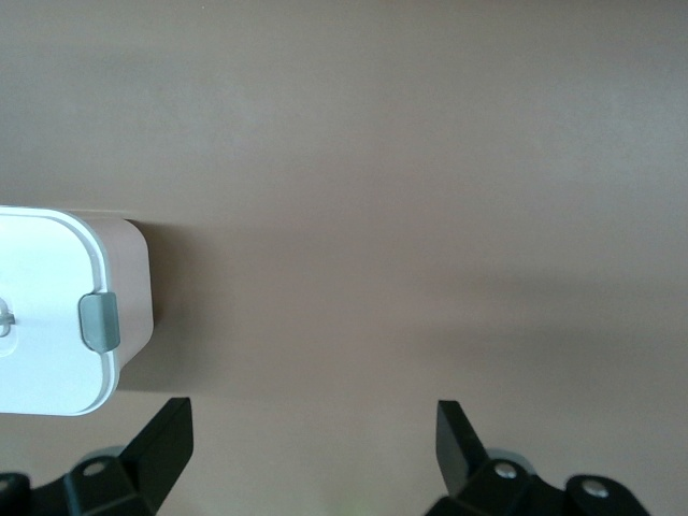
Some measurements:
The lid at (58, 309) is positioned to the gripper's left.
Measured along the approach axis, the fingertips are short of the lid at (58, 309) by 28 cm.
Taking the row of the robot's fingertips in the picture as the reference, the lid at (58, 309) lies above it.
